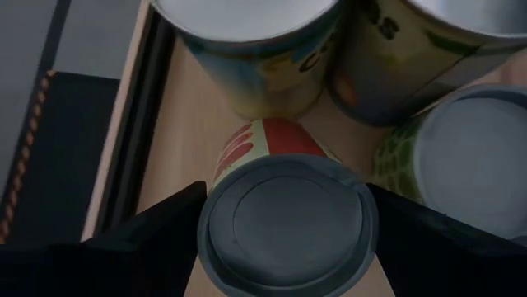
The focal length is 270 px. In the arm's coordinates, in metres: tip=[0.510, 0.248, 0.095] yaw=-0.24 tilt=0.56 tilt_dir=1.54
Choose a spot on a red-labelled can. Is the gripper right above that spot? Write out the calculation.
Red-labelled can: pixel (288, 219)
Going straight down, the gripper lands at: (289, 197)
Gap right in the image ≈ 0.001 m
Gap up in the image ≈ -0.008 m
Image right, in the arm's axes = (cos(yaw), sin(yaw)) = (cos(-0.24), sin(-0.24)) = (0.971, -0.238)
Image up, in the arm's axes = (-sin(yaw), cos(yaw)) = (0.238, 0.971)
Move = gap right × image right + gap up × image up = 0.001 × (0.971, -0.238) + (-0.008) × (0.238, 0.971) = (-0.001, -0.008) m
New position = tip + move = (0.510, 0.248) + (-0.001, -0.008) = (0.509, 0.240) m
Distance to move = √((-0.001)² + (-0.008)²) = 0.008 m
Lined up (within 0.02 m)? 0.008 < 0.02, so yes
